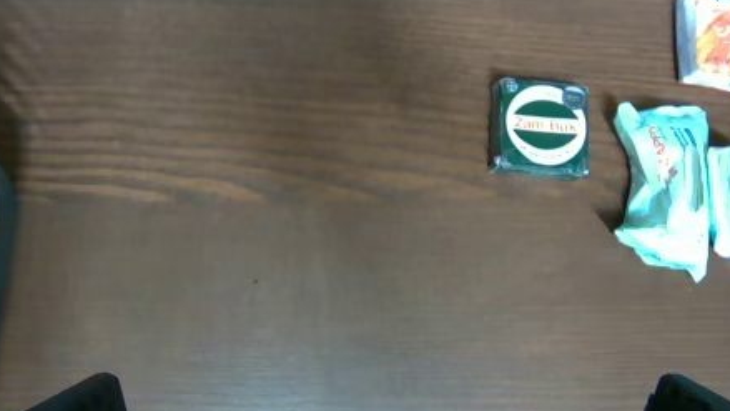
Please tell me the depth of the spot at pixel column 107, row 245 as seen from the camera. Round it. 14 inches
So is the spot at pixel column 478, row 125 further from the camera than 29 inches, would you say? no
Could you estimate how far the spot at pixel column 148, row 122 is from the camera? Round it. 15 inches
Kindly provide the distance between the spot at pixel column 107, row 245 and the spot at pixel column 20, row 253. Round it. 2 inches
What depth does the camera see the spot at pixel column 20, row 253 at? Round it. 14 inches
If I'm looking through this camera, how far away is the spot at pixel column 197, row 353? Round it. 14 inches
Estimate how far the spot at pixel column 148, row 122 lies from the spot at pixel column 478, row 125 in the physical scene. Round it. 9 inches
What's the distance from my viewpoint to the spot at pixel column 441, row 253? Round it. 14 inches
